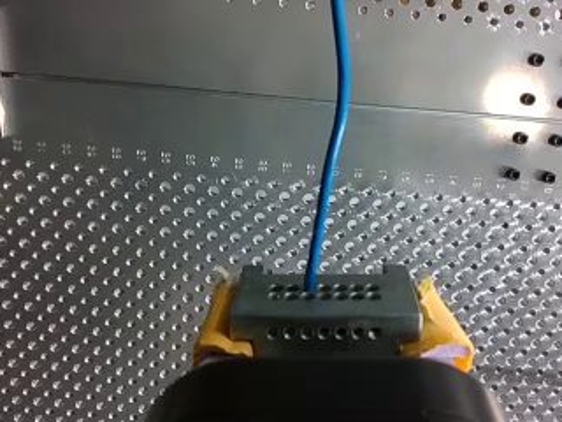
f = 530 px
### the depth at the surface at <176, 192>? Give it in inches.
Approximately 17.8 in.

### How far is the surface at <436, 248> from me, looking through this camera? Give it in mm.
Approximately 452 mm.

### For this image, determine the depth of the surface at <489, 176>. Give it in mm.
Approximately 432 mm.

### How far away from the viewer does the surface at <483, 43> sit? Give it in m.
Approximately 0.403 m.

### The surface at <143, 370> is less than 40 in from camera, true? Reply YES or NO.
YES.

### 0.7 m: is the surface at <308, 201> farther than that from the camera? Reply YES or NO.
NO.

